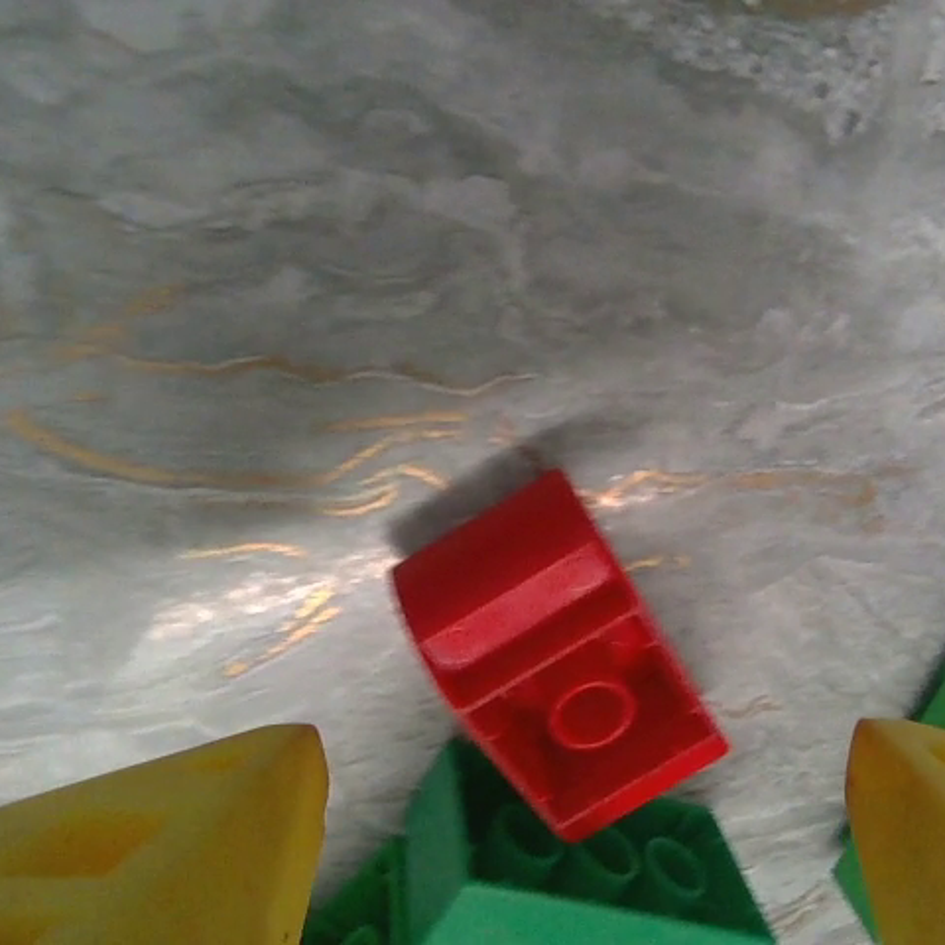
<question>Would you mind estimating how wide the red lego located at x=538, y=640 is, in cm? Return JSON.</question>
<answer>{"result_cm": 3.1}</answer>
<question>What would a ruler say the red lego located at x=538, y=640 is, lengthwise, in cm? Return JSON.</question>
<answer>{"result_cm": 5.6}</answer>
<question>the depth at the green brick located at x=363, y=914, in cm? Return JSON.</question>
<answer>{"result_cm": 14.5}</answer>
<question>what depth is the red lego located at x=538, y=640 at
Measure in cm. Return JSON.</question>
<answer>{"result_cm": 11.2}</answer>
<question>If you measured straight from the green lego located at x=491, y=877 to the green brick located at x=363, y=914 with a ruler, what would you get, in cm? Return JSON.</question>
<answer>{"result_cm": 3.7}</answer>
